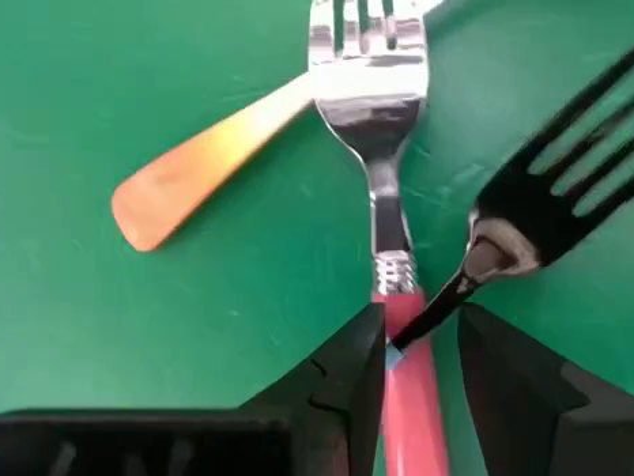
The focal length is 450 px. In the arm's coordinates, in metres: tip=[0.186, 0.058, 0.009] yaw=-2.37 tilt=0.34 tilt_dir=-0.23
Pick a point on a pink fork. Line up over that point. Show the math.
Pink fork: at (396, 313)
Where the gripper would land: (424, 319)
Offset right in the image ≈ -0.007 m
Offset up in the image ≈ 0.001 m
Image right, in the arm's axes = (cos(yaw), sin(yaw)) = (cos(-2.37), sin(-2.37)) = (-0.717, -0.697)
Image up, in the arm's axes = (-sin(yaw), cos(yaw)) = (0.697, -0.717)
Move = offset right × image right + offset up × image up = -0.007 × (-0.717, -0.697) + 0.001 × (0.697, -0.717) = (0.006, 0.004) m
Target = tip + move = (0.186, 0.058) + (0.006, 0.004) = (0.192, 0.062) m
Distance to move = √(0.006² + 0.004²) = 0.007 m
Lined up before moving (within 0.02 m)? 0.007 < 0.02, so yes
